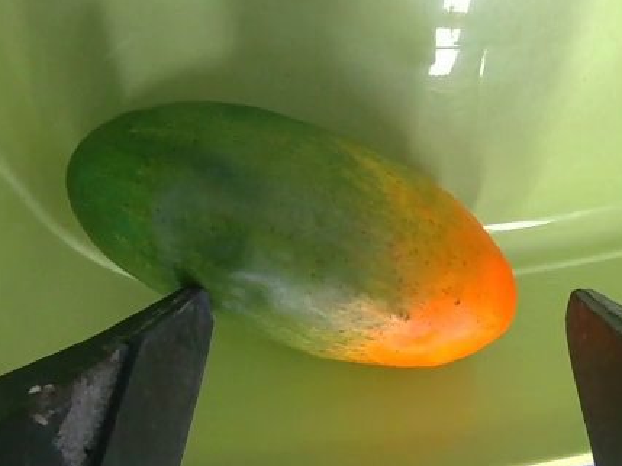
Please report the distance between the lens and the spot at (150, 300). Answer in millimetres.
178 millimetres
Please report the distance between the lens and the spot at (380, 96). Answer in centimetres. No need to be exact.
17 centimetres
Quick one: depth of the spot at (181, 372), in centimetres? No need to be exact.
13 centimetres
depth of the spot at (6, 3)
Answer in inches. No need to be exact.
6 inches
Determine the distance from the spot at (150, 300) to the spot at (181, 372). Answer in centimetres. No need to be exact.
5 centimetres
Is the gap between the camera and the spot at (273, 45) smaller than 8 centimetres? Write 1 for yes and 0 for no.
0
